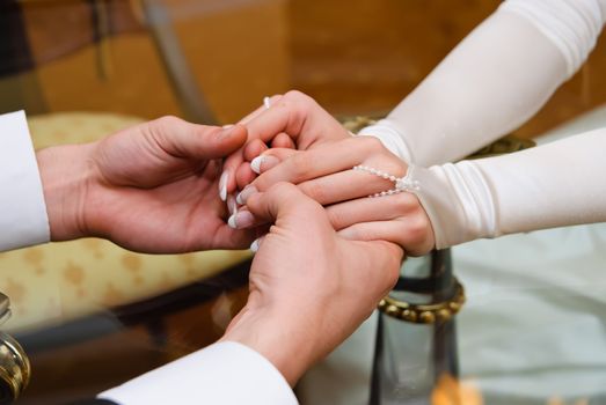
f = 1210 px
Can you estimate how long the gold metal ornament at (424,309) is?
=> It's 70 mm long.
